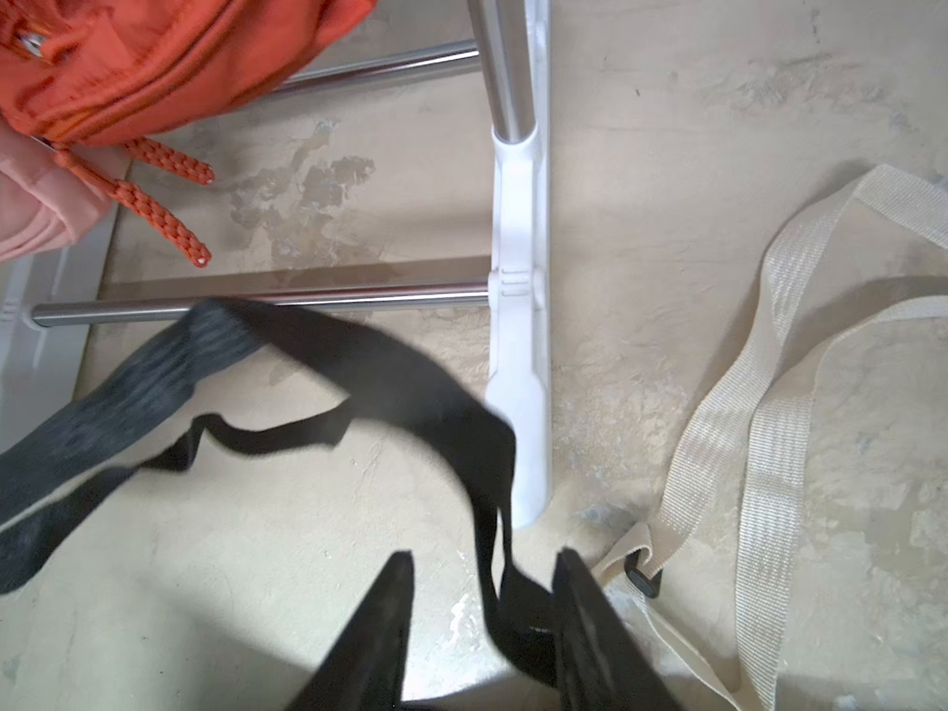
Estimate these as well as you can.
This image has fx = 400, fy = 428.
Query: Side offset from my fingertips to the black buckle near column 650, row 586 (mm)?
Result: 80 millimeters to the right to line up with the black buckle near column 650, row 586.
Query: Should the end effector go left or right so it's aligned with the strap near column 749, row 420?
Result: That's right.
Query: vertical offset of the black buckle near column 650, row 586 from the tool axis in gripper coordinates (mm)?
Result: The up/down move of the end effector in its own frame that lines it up with the black buckle near column 650, row 586 is 94 millimeters down.
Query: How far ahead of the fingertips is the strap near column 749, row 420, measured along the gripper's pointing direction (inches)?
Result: Around 4.6 inches to go.
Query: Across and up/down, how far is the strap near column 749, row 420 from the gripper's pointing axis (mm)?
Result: To line the gripper up with the strap near column 749, row 420 in its own frame, it should move 143 millimeters to the right and 41 millimeters down.
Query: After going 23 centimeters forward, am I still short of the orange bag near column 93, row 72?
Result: No
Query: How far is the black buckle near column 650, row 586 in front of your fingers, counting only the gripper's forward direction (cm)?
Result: Approximately 6.4 centimeters.
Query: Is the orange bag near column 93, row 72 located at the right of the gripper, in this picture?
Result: No
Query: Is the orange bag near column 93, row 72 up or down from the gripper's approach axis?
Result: For pointing at the orange bag near column 93, row 72, the required vertical shift in the gripper's frame is up.
